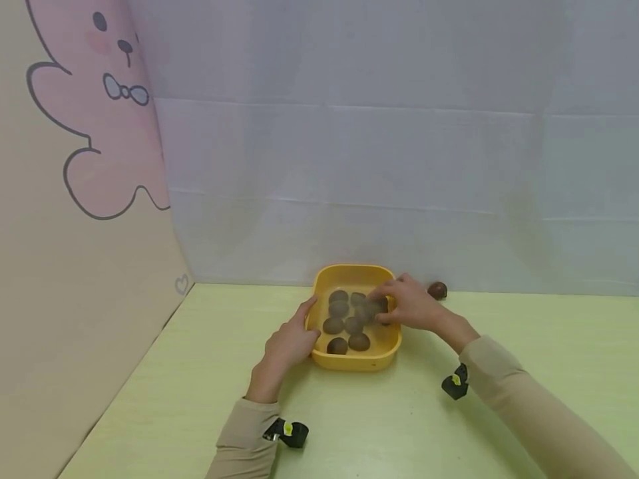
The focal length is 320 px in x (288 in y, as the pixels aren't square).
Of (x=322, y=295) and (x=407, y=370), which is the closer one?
(x=407, y=370)

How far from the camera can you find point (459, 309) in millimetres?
612

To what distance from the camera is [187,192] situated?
64.8 cm

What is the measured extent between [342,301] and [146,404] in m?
0.361

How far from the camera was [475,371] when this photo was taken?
390mm

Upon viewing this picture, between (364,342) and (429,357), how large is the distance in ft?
0.370

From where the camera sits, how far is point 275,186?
61.3cm

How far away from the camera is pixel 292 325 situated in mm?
515

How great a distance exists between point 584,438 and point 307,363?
38.4 centimetres

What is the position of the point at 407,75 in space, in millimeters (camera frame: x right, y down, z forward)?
(136, -281, 482)

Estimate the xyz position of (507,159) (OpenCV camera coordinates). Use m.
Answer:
(0.323, -0.152, 0.523)

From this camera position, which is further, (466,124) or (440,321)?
(466,124)

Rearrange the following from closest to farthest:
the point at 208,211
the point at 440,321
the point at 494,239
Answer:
the point at 440,321
the point at 494,239
the point at 208,211

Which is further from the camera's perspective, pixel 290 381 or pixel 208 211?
pixel 208 211

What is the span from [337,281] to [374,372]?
21.0 centimetres

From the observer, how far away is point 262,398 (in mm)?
415

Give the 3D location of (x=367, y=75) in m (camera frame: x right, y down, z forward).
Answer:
(0.075, -0.283, 0.491)

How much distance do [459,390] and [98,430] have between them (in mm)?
518

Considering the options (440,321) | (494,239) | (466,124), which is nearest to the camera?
(440,321)

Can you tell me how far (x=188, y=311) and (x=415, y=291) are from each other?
20.86 inches

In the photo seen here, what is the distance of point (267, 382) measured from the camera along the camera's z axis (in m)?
0.427

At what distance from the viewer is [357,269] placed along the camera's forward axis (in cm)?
65.6

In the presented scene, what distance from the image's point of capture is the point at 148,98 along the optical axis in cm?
58.7
